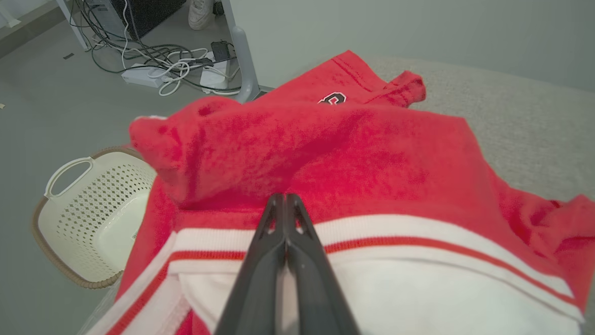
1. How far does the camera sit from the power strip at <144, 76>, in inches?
35 in
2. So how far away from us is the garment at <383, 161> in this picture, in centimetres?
12 cm
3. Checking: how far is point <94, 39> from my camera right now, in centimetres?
108 cm
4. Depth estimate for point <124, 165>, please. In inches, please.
20 in
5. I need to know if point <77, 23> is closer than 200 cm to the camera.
yes
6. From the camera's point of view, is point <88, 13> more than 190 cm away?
no
